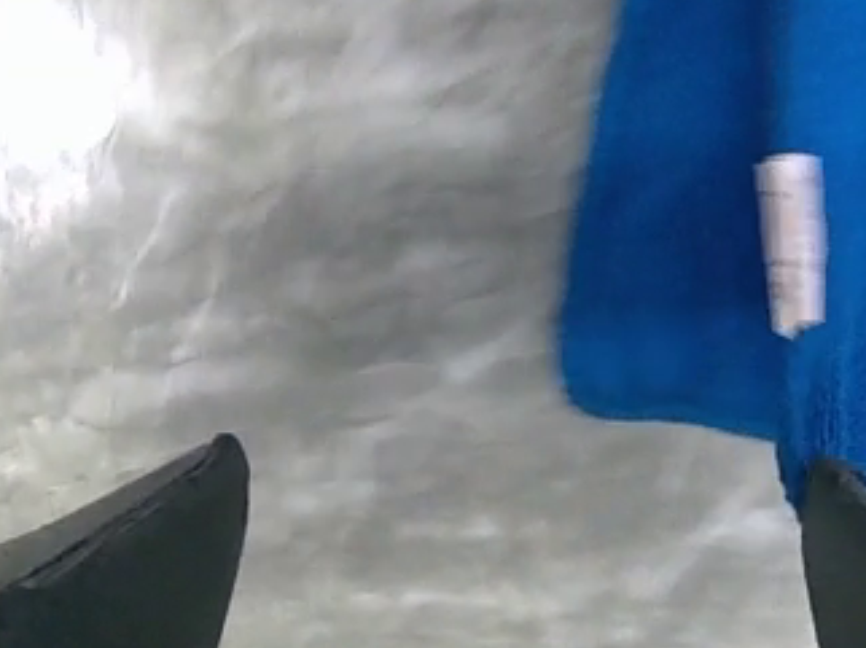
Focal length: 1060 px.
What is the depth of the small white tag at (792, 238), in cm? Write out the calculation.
Real size ≈ 3.5 cm
Edges: (788, 154), (798, 333)
Size in pixels = √((798 - 788)² + (333 - 154)²) = 179 px
Distance = focal length · real size / size in pixels = 1060 · 3.5 / 179 = 20.7 cm
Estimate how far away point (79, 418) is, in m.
0.190
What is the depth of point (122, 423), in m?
0.193
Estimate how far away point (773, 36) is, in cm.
18.2
